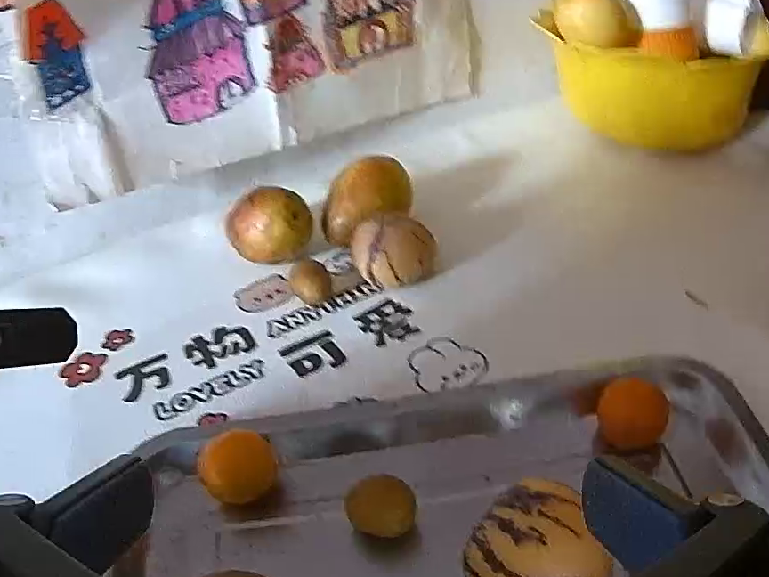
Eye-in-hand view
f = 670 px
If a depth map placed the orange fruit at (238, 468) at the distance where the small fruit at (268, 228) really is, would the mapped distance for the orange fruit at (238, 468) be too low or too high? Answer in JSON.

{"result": "too high"}

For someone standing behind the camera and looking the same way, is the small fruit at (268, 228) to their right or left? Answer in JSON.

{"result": "left"}

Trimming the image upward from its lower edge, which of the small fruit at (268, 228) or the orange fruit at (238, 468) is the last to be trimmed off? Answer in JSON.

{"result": "the small fruit"}

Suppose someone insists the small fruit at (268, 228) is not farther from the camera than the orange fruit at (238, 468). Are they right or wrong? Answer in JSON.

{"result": "wrong"}

